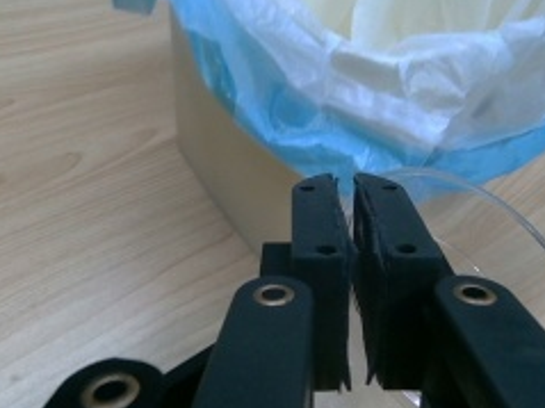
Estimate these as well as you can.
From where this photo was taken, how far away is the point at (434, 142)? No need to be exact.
Around 152 millimetres.

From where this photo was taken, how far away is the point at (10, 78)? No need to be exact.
Around 330 millimetres.

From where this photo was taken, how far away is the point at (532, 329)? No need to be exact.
Around 63 millimetres.

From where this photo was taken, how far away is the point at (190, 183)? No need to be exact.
Around 297 millimetres.

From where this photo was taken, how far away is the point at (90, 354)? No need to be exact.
Around 225 millimetres.

